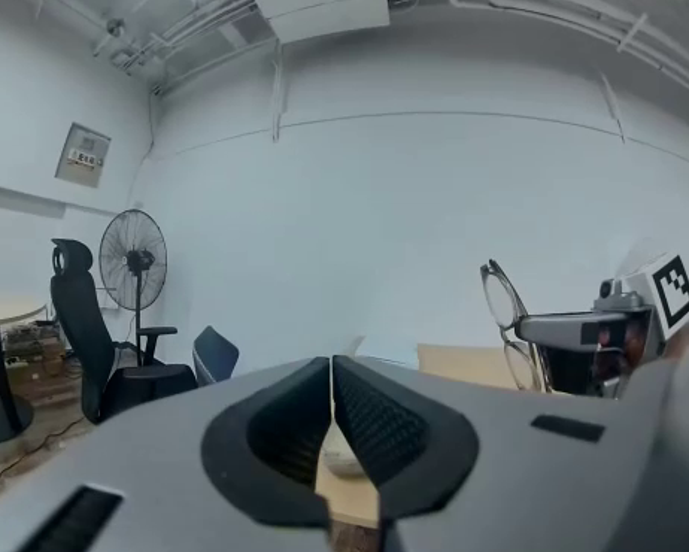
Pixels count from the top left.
- the spot at pixel 288,76 depth value: 1.35 m
- the spot at pixel 394,148 depth value: 1.19 m
- which farther the spot at pixel 224,90 vs the spot at pixel 146,387: the spot at pixel 224,90
- Euclidean distance the spot at pixel 288,76 to the spot at pixel 394,148: 1.14 m
- estimated depth of the spot at pixel 245,142: 1.43 m
- Euclidean distance the spot at pixel 290,288 to the spot at pixel 123,287: 1.38 m
- camera-to-spot at pixel 123,287 distance: 1.30 m
